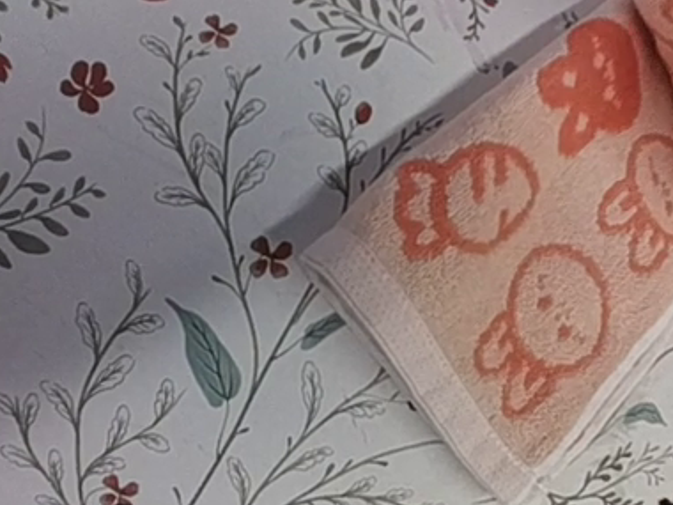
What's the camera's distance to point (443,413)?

Point (443,413) lies at roughly 7.2 inches from the camera.

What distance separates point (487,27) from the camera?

The camera is separated from point (487,27) by 8.5 inches.

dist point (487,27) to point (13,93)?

Between point (487,27) and point (13,93), the distance is 6.7 inches.

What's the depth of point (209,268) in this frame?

The image puts point (209,268) at a depth of 7.1 inches.

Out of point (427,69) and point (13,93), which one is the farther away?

In terms of distance to the camera, between point (427,69) and point (13,93) the larger belongs to point (427,69).

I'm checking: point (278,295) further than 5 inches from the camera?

Yes.

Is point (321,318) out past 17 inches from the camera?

No.

